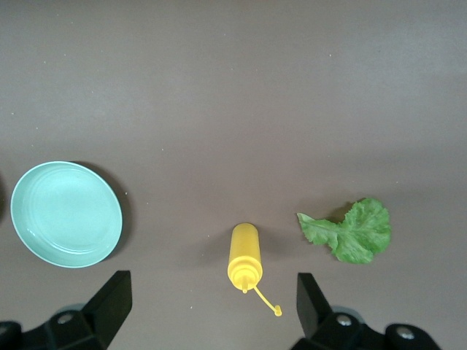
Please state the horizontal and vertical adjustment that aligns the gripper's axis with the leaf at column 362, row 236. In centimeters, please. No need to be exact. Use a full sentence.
To line the gripper up with the leaf at column 362, row 236 in its own frame, it should move 24 centimeters to the right and 9 centimeters down.

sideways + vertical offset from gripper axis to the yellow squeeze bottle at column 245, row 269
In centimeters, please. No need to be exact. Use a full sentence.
The in-plane displacement from the gripper axis to the yellow squeeze bottle at column 245, row 269 amounts to 3 centimeters to the right and 8 centimeters down.

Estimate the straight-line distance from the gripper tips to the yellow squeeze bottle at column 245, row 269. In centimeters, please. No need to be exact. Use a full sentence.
The distance separating the yellow squeeze bottle at column 245, row 269 from the fingertips is 21 centimeters.

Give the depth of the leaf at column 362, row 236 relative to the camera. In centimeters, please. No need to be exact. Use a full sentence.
From the viewpoint of this photo, the leaf at column 362, row 236 is 50 centimeters away.

